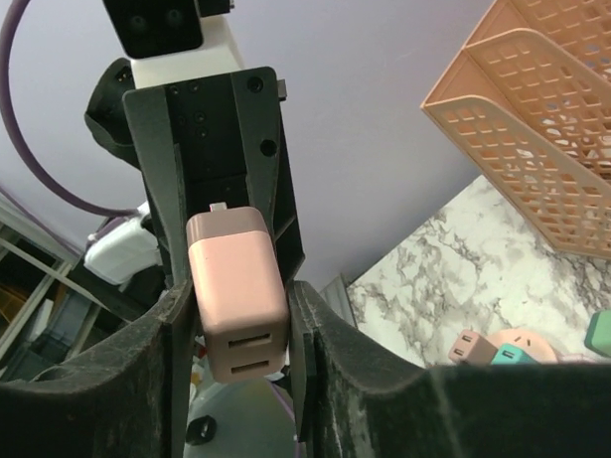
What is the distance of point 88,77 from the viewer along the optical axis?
647 millimetres

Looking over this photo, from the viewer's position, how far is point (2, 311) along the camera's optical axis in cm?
235.1

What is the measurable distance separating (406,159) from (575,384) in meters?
0.789

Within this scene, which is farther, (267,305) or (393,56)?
(393,56)

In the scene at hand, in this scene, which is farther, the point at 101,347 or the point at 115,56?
the point at 115,56

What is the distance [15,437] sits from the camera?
3.9 centimetres

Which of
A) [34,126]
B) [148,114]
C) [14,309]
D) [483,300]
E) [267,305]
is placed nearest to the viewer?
[267,305]

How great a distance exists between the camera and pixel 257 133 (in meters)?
0.204

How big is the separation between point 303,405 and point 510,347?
41.5cm

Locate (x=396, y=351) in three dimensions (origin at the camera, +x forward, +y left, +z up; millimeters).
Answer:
(672, -138, -187)

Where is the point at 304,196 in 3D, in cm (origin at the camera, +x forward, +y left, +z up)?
(81.4, 0.4, 6.1)

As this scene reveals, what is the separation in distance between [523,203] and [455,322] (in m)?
0.195

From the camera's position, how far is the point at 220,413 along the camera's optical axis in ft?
3.067

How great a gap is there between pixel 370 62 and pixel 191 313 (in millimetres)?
669

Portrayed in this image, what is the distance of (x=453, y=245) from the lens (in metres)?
0.722

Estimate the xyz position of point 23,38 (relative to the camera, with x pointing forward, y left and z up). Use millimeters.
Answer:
(610, 427, 289)

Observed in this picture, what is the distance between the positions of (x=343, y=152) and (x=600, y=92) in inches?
16.06

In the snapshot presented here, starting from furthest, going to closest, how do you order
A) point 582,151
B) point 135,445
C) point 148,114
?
1. point 582,151
2. point 148,114
3. point 135,445

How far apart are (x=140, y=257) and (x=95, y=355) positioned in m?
0.393

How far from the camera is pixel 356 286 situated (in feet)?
2.799

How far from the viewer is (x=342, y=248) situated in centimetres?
87.6

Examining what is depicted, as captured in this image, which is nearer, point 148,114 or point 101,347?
point 101,347

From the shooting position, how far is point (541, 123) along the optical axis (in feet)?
1.681
